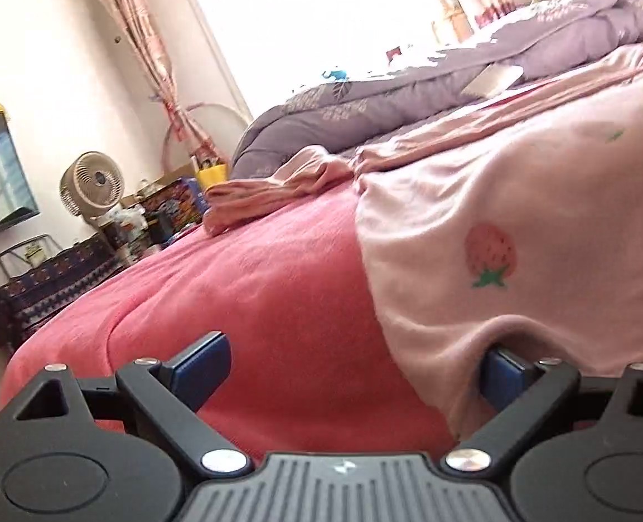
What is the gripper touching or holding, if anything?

A light pink blanket, at the right finger

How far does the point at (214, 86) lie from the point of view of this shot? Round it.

about 9 feet

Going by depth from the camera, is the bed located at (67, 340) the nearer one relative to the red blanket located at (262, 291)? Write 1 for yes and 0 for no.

0

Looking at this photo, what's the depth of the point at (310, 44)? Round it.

about 8 feet

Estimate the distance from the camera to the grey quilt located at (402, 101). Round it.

about 4 feet

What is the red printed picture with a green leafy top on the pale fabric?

A strawberry

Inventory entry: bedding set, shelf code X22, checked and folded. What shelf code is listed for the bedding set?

The shelf code listed for the bedding set is X22.

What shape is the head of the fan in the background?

The head of the fan is round.

